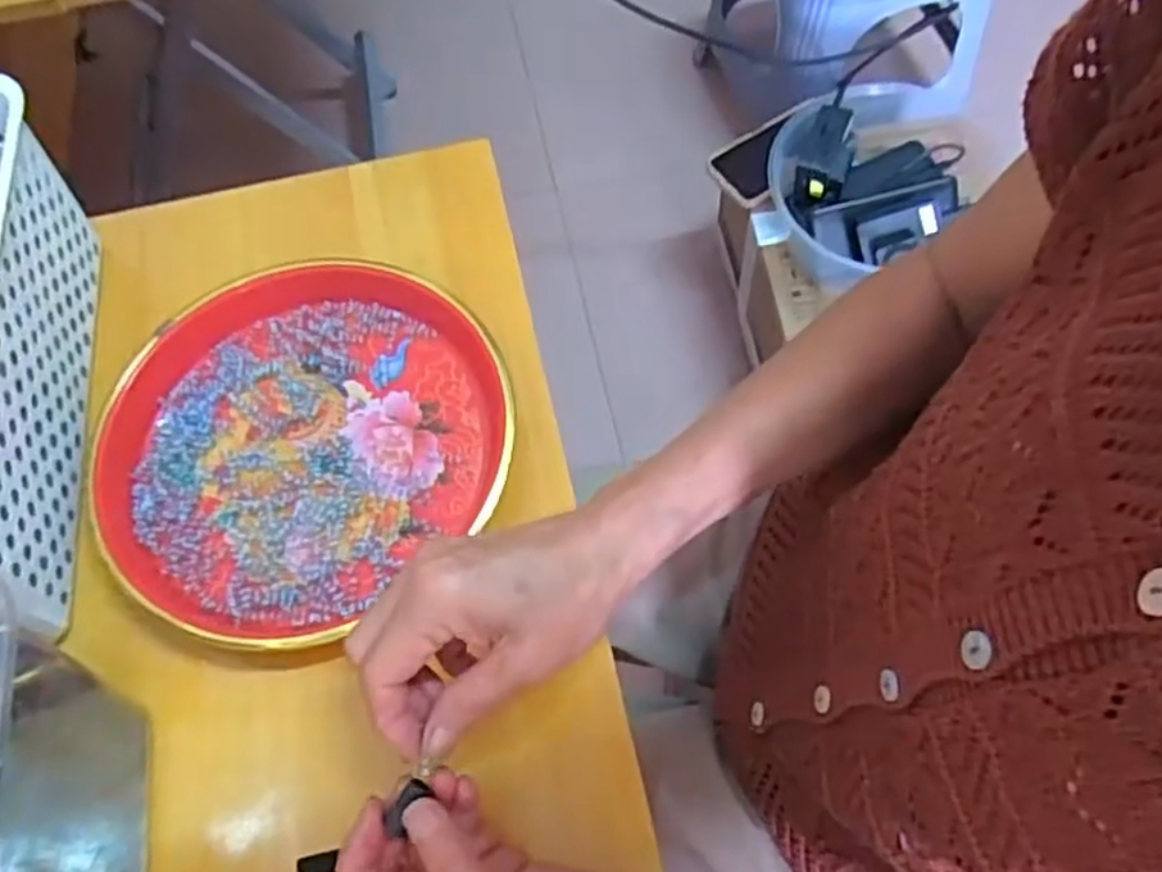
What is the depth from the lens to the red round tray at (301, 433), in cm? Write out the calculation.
Edge pixels: (93, 454), (512, 454)
Real span parallel to the image plane ≈ 22.8 cm
Span in the image = 512 − 93 = 419 px
Focal length ≈ 850 px
Depth = focal length × real span / span in the image = 850 × 22.8 / 419 = 46.3 cm
